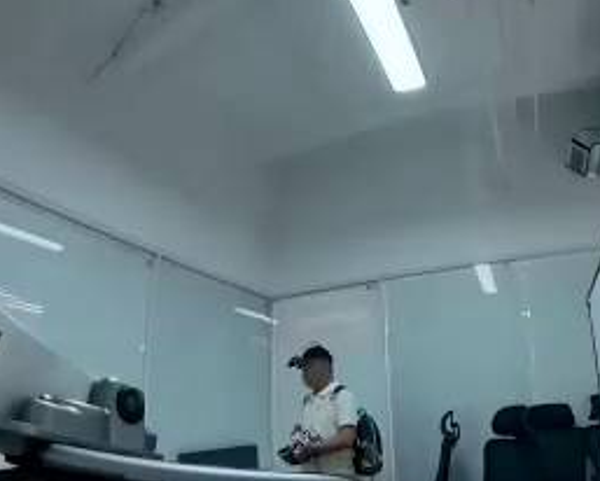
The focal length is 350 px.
What is the distance between the camera and point (570,449)? Tell me briefly.
Answer: Around 4.6 feet.
What's the depth to point (363,162)? Tell me briefly.
Answer: Its depth is about 11.3 feet.
Work out which of point (370,456) and point (426,87) is closer to the camera. Tell me briefly.
Answer: That would be point (370,456).
